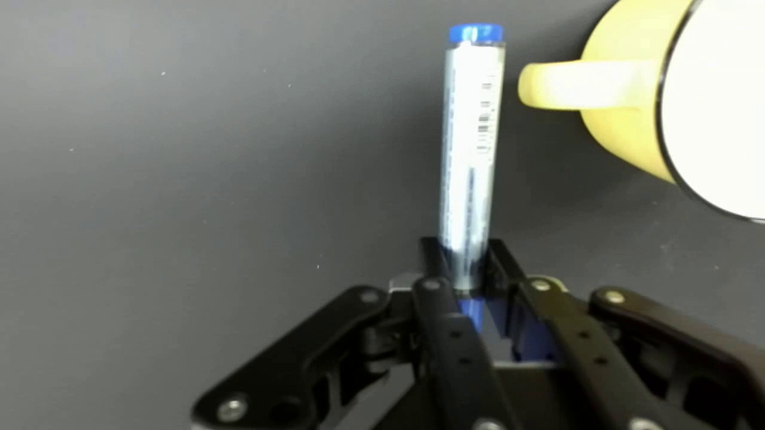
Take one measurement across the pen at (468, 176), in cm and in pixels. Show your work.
Actual span ≈ 1.8 cm
Endpoints: (440, 174), (493, 178)
Apparent span = √((493 − 440)² + (178 − 174)²) = 53 px
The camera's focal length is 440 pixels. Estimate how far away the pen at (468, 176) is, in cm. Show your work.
Distance from the camera = focal length × actual span ÷ apparent span = 440 × 1.8 ÷ 53 = 14.9 cm
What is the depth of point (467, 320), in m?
0.103
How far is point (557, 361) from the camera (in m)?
0.096
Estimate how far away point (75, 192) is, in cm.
24.8
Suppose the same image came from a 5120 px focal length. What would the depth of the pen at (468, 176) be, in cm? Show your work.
Distance from the camera = focal length × actual span ÷ apparent span = 5120 × 1.8 ÷ 53 = 173.9 cm
